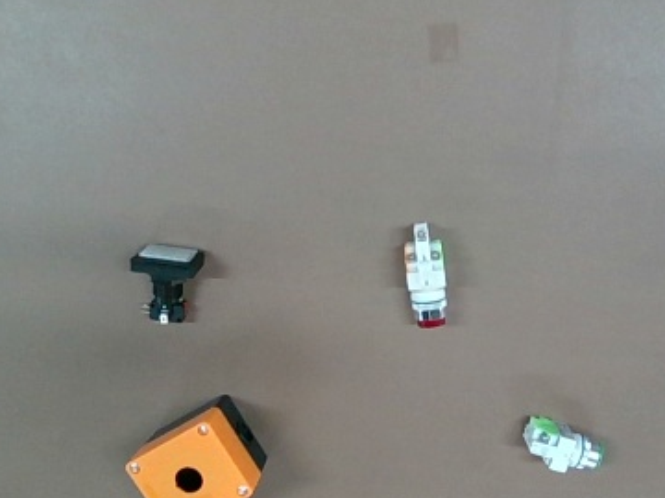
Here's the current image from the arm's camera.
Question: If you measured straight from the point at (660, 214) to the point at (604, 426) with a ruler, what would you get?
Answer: Estimated: 188 millimetres.

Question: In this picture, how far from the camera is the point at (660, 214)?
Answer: It's about 558 millimetres away.

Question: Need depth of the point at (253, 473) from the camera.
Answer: Close to 585 millimetres.

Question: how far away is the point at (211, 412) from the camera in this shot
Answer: The camera is 583 millimetres from the point at (211, 412).

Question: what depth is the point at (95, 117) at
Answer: Depth: 599 millimetres.

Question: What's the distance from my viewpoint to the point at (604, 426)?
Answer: The camera is 593 millimetres from the point at (604, 426).

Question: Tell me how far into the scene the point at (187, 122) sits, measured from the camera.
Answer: Depth: 591 millimetres.

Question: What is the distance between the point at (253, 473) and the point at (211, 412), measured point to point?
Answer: I get 60 millimetres.

